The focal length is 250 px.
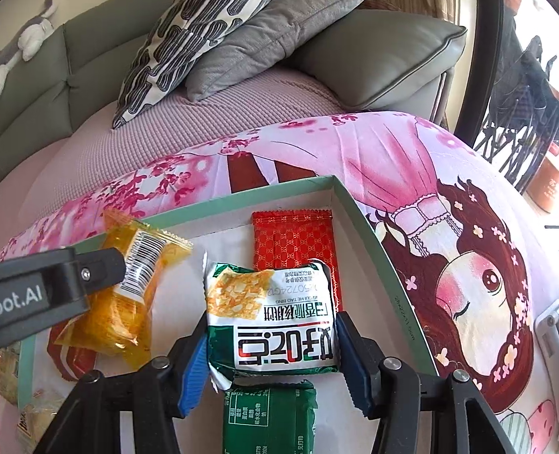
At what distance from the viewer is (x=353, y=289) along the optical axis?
148 millimetres

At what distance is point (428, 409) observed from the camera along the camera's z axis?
57 mm

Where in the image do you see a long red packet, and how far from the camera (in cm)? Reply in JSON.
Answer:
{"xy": [291, 240], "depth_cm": 16.8}

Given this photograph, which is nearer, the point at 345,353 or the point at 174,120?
the point at 345,353

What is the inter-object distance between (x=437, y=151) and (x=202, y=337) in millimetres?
303

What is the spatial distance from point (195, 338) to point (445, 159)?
0.298 metres

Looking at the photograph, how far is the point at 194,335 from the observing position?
91 mm

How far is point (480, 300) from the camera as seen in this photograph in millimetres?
128

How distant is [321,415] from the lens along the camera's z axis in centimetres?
10.2

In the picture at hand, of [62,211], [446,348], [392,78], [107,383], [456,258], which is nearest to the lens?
[107,383]

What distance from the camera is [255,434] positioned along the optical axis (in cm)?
7.9

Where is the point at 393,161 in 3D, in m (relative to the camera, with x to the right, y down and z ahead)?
(0.119, -0.070, 0.232)

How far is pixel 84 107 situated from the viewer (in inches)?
23.23

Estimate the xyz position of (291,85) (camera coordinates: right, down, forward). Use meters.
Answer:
(0.022, -0.247, 0.379)

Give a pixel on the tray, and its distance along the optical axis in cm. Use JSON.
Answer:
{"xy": [387, 280], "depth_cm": 13.2}

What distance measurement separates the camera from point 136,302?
0.119 m

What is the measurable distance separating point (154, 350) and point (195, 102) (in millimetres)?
376

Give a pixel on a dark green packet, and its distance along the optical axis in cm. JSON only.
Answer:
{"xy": [268, 433], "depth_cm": 8.0}

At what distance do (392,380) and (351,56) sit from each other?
0.430 m

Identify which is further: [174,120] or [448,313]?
[174,120]
